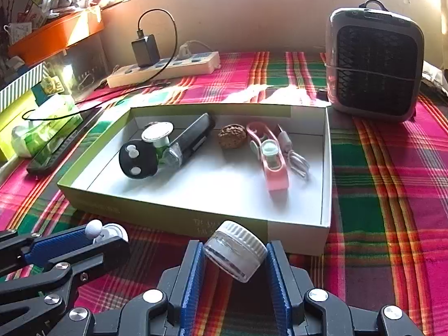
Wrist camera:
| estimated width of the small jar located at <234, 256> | 2.6 centimetres |
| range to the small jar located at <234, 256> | 10.8 centimetres |
